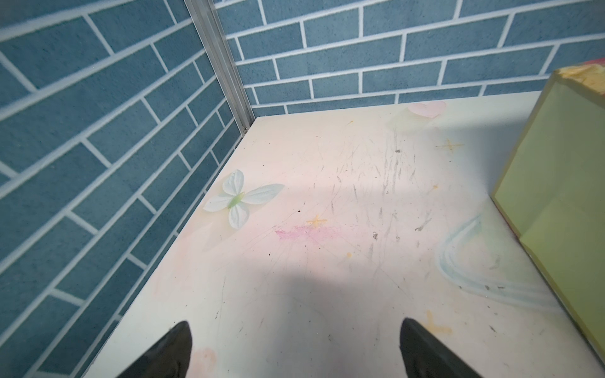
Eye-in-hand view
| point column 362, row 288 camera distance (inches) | 7.5 |
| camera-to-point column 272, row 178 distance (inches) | 12.6 |
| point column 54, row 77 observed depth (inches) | 8.2 |
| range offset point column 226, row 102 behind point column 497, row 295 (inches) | 11.2 |
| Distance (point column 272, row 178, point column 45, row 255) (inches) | 10.0 |
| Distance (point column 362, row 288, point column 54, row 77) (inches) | 13.9 |
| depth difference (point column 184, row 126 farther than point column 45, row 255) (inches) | 5.8 |
